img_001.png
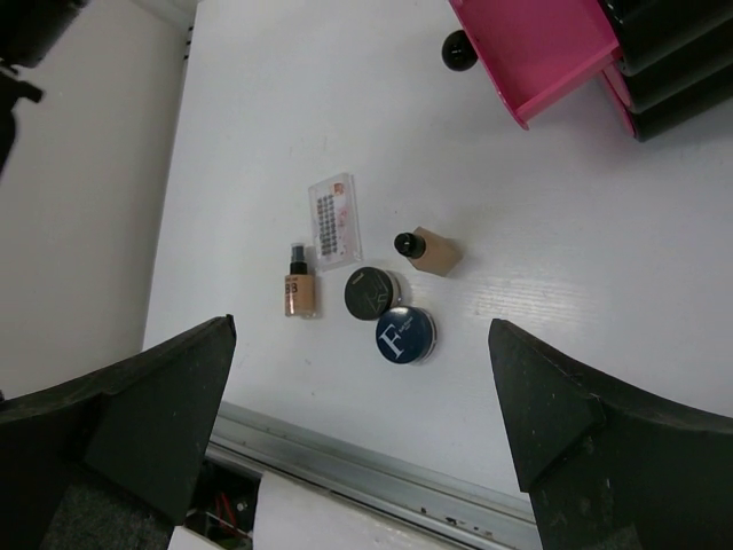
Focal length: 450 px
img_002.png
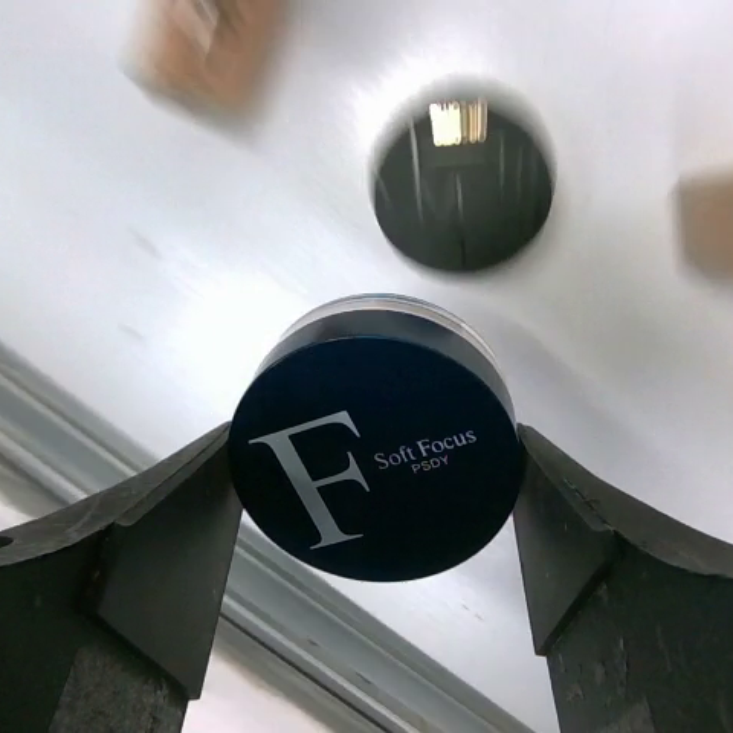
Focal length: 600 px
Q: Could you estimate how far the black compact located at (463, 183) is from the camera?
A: 19 centimeters.
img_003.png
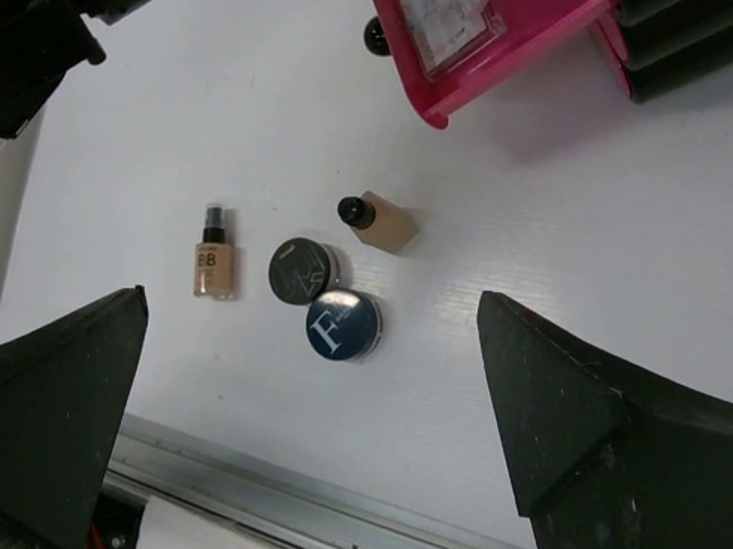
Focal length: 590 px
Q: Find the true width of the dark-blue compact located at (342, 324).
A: 7 centimeters.
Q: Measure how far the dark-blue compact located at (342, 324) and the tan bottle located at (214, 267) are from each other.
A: 15 centimeters.
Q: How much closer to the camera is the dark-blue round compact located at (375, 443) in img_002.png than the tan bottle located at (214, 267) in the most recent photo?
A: 46 centimeters.
